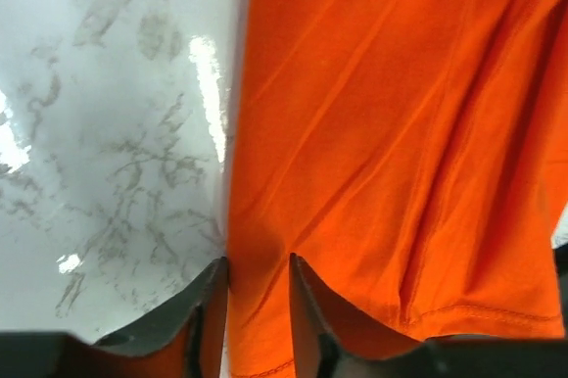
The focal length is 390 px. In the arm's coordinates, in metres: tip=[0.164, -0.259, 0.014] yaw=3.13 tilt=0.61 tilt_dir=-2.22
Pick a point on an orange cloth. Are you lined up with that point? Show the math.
Orange cloth: at (403, 110)
Spot straight below the gripper: (254, 265)
Error right in the picture ≈ 0.063 m
Error up in the picture ≈ 0.056 m
Picture right, in the arm's axes = (cos(yaw), sin(yaw)) = (cos(3.13), sin(3.13)) = (-1.000, 0.012)
Picture up, in the arm's axes = (-sin(yaw), cos(yaw)) = (-0.012, -1.000)
Move = error right × picture right + error up × picture up = 0.063 × (-1.000, 0.012) + 0.056 × (-0.012, -1.000) = (-0.064, -0.055) m
Goal = tip + move = (0.164, -0.259) + (-0.064, -0.055) = (0.100, -0.314) m
Length of the move = √((-0.064)² + (-0.055)²) = 0.084 m
Lined up (within 0.02 m)? 0.084 ≥ 0.02, so no
